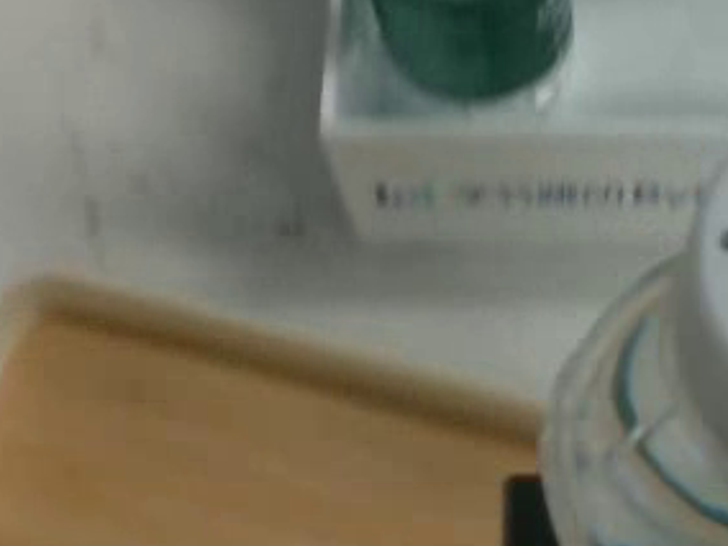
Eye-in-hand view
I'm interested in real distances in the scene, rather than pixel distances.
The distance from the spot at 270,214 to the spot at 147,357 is 60 millimetres.
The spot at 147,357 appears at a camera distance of 487 millimetres.
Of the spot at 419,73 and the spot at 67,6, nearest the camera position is the spot at 419,73.
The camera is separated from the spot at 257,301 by 492 millimetres.
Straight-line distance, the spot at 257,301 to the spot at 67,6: 131 millimetres.
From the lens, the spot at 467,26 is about 425 millimetres away.
